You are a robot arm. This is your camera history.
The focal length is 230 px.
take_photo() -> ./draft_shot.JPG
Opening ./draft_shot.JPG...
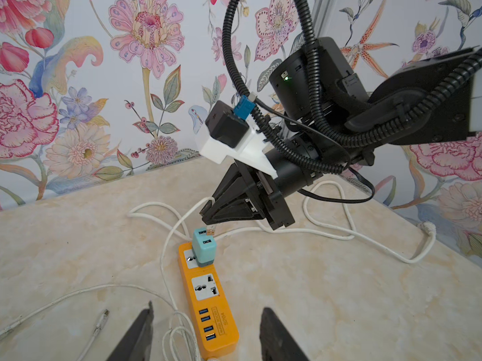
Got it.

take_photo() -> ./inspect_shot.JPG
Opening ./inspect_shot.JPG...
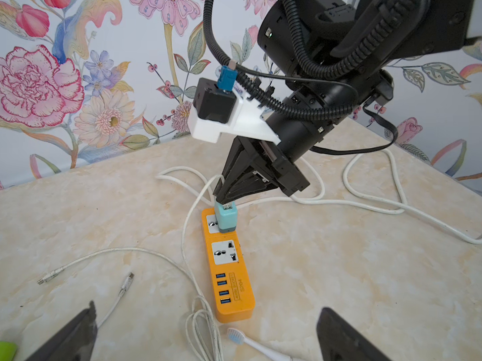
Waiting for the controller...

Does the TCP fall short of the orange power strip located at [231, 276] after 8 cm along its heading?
Yes
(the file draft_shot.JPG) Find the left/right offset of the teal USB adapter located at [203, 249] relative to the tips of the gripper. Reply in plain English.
0.7 cm to the left or so.
